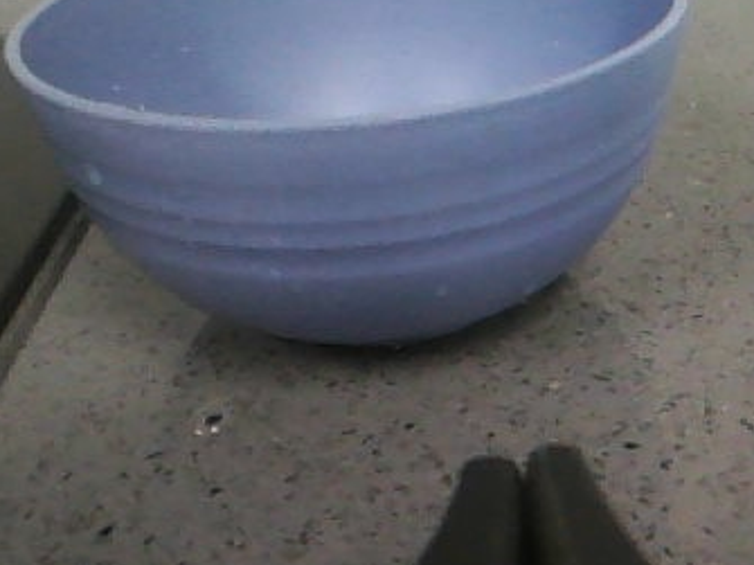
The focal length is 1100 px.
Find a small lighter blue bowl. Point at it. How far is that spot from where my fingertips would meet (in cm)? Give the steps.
Where the fingertips would meet: pixel (537, 532), depth ≈ 11.7 cm
Small lighter blue bowl: pixel (347, 120), depth ≈ 19.1 cm
Forward = object depth − fingertip depth = 19.1 − 11.7 = 7.4 cm
Right of the fingertips ≈ -3.2 cm
Down from the fingertips ≈ -5.1 cm
Distance = √(forward² + right² + down²) = √(7.4² + (-3.2)² + (-5.1)²) = 9.5 cm
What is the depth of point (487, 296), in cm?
23.1
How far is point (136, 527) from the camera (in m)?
0.210
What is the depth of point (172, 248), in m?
0.213
